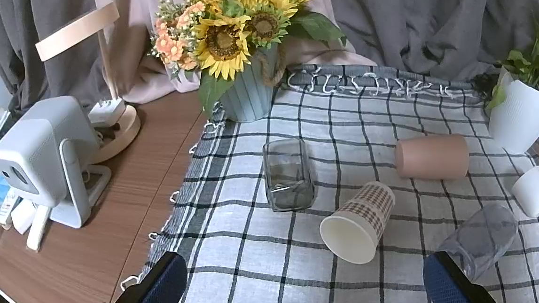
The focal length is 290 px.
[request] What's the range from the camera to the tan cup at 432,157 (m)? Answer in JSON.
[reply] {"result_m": 0.397}
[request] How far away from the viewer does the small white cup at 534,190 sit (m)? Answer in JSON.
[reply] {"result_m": 0.346}
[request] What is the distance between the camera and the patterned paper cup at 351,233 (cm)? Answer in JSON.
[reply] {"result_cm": 31.5}
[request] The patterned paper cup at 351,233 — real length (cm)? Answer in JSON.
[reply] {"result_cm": 10.2}
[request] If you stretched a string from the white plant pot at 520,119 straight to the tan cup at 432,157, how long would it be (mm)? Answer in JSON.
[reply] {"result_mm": 229}
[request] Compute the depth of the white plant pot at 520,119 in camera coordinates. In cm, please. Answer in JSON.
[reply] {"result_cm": 42.2}
